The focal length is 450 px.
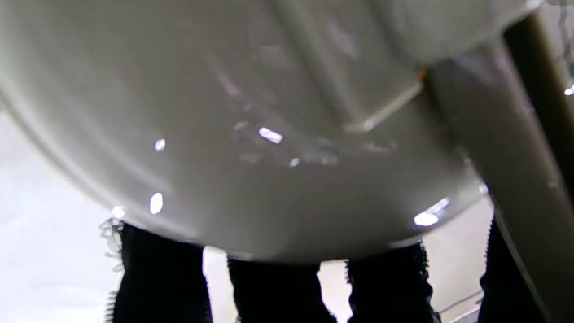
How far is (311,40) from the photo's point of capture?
5.3 cm

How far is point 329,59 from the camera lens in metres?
0.054

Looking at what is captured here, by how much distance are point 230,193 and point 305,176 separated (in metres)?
0.011

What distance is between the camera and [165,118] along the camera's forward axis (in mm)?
61

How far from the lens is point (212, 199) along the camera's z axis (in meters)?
0.066

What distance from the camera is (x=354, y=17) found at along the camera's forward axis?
52 mm

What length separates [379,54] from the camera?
5.4 centimetres

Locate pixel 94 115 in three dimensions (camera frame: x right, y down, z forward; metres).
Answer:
(-0.025, -0.006, 0.063)

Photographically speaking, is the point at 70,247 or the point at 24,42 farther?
the point at 70,247

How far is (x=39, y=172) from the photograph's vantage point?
1.312 feet

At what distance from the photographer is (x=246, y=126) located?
60 mm

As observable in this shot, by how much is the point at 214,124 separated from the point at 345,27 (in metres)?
0.021

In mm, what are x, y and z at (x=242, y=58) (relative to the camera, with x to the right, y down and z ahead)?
(-5, -13, 56)

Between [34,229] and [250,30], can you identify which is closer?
[250,30]

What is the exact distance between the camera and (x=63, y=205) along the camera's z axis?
1.328 feet

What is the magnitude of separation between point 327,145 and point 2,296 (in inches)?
18.12

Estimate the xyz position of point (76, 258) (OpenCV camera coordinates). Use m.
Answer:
(-0.178, 0.082, 0.416)

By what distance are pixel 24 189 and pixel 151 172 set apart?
39.2 cm

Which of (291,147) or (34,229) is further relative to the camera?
(34,229)

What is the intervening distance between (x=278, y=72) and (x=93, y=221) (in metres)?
0.390
